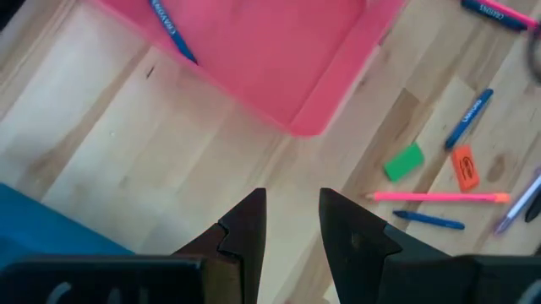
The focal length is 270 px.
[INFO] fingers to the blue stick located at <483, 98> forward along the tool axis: 20.8 cm
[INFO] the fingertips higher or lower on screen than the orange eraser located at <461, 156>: Lower
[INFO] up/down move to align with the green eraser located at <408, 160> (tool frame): 4.8 cm down
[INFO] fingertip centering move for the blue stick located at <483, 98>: 22.4 cm right, 1.1 cm up
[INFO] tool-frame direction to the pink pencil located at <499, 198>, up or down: Down
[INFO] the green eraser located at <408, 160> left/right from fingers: 13.3 cm right
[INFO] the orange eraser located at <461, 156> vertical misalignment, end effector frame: 4.7 cm down
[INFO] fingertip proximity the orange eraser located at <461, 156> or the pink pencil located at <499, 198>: The orange eraser
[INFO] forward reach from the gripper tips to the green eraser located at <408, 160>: 17.2 cm
